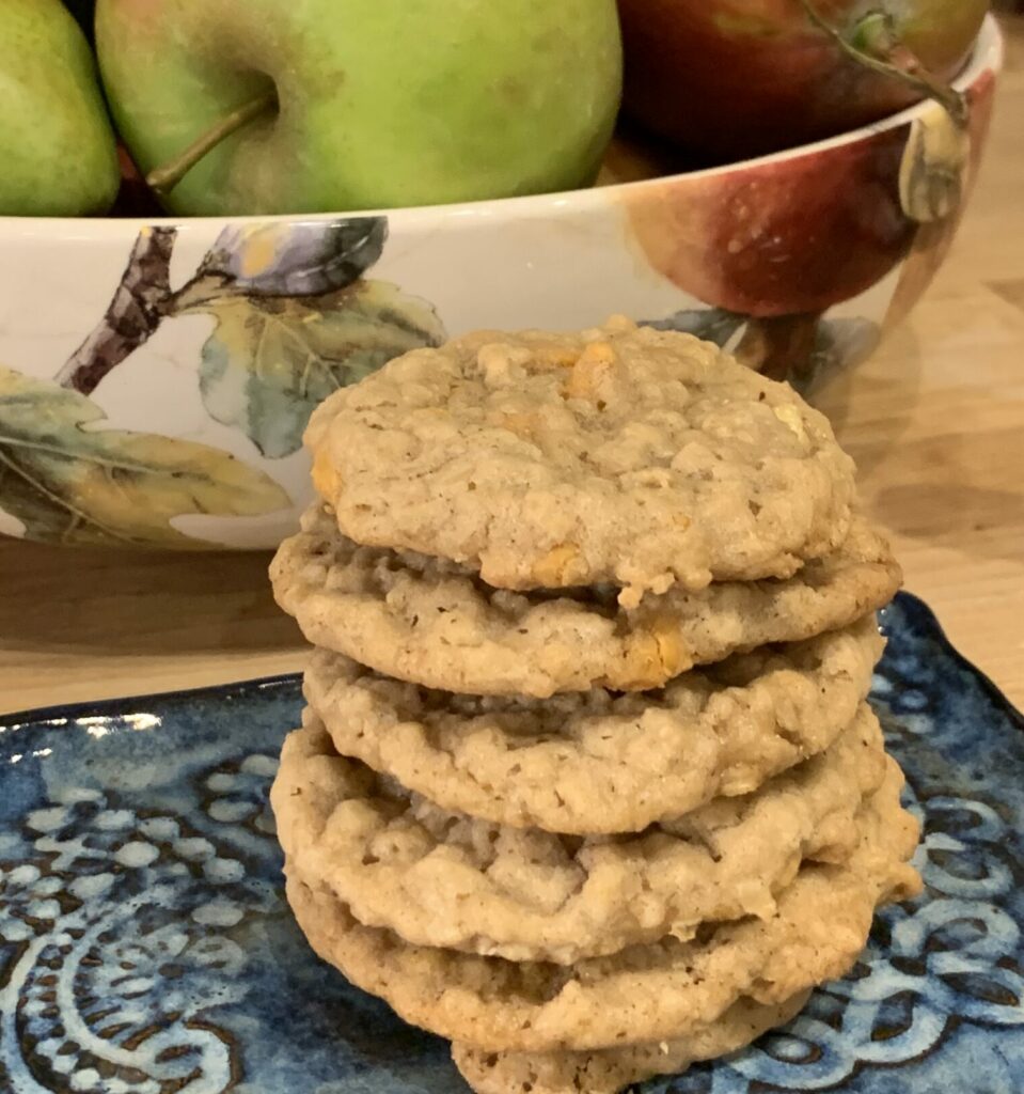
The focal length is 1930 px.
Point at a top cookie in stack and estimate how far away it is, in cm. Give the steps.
Position in the image: (574, 517)
Opposite edges: (304, 521), (850, 509)
Apparent size = √((850 - 304)² + (521 - 509)²) = 546 px
Physical size ≈ 6.5 cm
Depth = focal length × physical size / apparent size = 1930 × 6.5 / 546 = 23.0 cm
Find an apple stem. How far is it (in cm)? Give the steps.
Position in the image: (208, 142)
Opposite edges: (151, 187), (276, 91)
Apparent size = √((276 - 151)² + (187 - 91)²) = 158 px
Physical size ≈ 2.3 cm
Depth = focal length × physical size / apparent size = 1930 × 2.3 / 158 = 28.1 cm
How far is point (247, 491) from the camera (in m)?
0.296
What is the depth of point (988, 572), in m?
0.329
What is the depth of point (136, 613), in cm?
32.8
